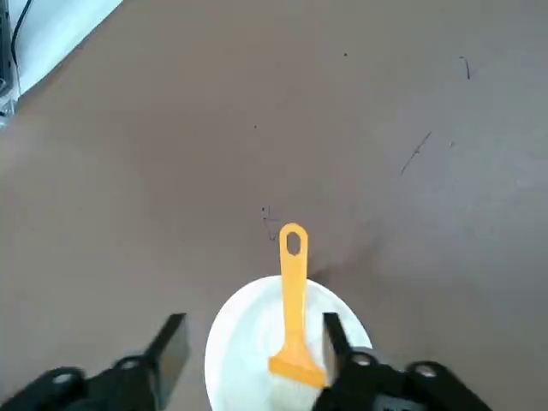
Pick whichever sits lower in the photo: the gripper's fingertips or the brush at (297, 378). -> The brush at (297, 378) is lower in the photo.
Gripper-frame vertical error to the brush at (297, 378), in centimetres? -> Move the gripper 7.4 cm down.
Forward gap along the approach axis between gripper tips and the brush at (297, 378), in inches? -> About 2.7 in.
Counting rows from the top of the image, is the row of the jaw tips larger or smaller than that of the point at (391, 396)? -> The row number is smaller for the jaw tips.
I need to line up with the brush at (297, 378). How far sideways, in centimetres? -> I'd say 2.4 cm right.
